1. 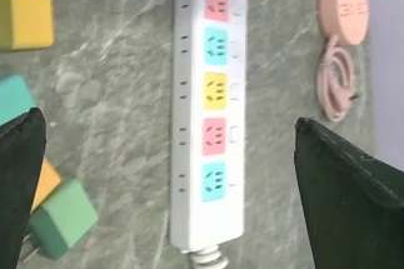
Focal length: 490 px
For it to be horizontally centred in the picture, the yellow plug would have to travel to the right.
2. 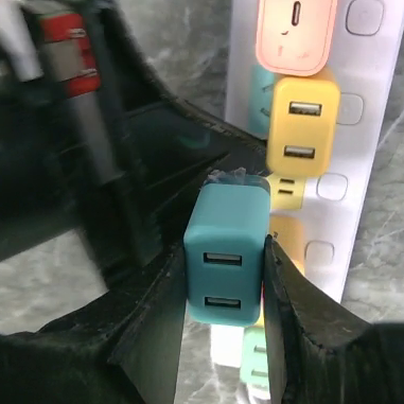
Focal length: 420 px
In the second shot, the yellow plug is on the right.
